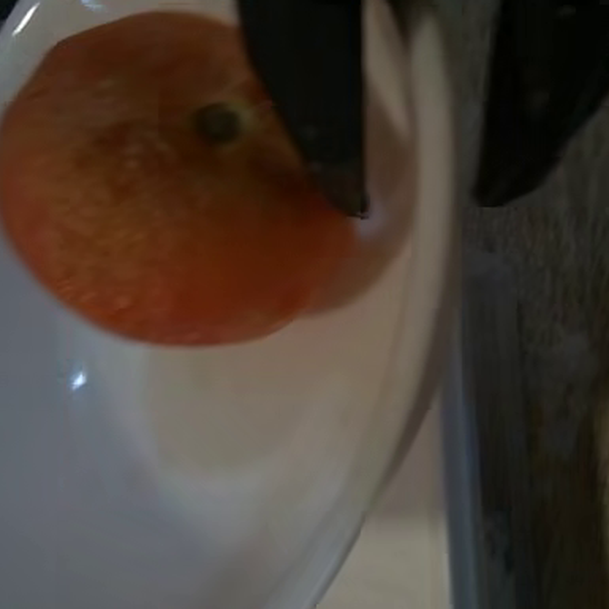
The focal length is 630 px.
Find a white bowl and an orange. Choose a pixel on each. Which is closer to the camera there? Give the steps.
White bowl: at (171, 457), depth ≈ 16.1 cm
Orange: at (147, 203), depth ≈ 9.9 cm
Comparison: 9.9 < 16.1
Answer: orange
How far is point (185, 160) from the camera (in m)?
0.100
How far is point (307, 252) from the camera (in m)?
0.111
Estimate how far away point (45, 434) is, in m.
0.179
